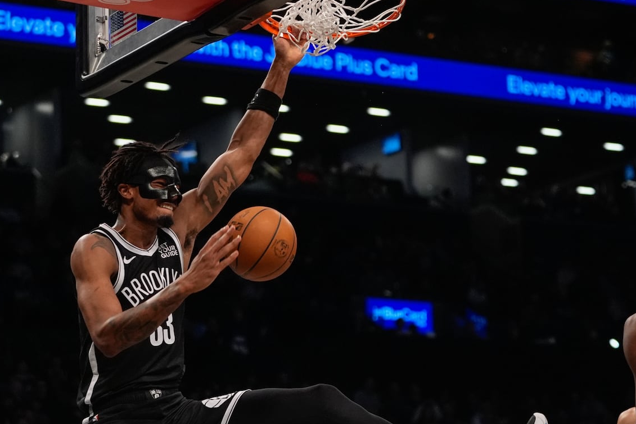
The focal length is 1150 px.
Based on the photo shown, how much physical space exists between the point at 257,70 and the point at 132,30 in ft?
43.4

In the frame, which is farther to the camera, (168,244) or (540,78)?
(540,78)

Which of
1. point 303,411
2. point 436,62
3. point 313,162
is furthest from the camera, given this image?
point 313,162

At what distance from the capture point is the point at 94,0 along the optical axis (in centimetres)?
503

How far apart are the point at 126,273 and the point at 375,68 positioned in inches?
592

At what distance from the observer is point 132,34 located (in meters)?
5.40

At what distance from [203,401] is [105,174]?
1128 millimetres

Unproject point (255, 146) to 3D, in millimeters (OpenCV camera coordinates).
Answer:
(-300, -314, 5531)

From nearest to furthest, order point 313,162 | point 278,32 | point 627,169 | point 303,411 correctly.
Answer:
1. point 303,411
2. point 278,32
3. point 313,162
4. point 627,169

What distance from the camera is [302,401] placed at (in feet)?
15.7

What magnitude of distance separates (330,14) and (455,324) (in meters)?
16.3

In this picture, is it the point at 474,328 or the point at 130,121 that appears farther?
the point at 130,121

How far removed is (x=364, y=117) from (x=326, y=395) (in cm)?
2044

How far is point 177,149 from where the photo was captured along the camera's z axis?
559 centimetres

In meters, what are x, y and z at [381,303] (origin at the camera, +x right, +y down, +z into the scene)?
(1.16, 1.68, 21.09)

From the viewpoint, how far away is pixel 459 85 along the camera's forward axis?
2045 centimetres

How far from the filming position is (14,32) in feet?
57.0

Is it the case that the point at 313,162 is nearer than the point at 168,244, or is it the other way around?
the point at 168,244

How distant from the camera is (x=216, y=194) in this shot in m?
5.36

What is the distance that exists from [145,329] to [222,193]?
1.07 metres

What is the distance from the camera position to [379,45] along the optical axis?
796 inches

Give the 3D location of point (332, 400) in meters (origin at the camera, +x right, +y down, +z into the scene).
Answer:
(0.06, 0.79, 4.77)

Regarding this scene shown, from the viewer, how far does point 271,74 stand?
221 inches
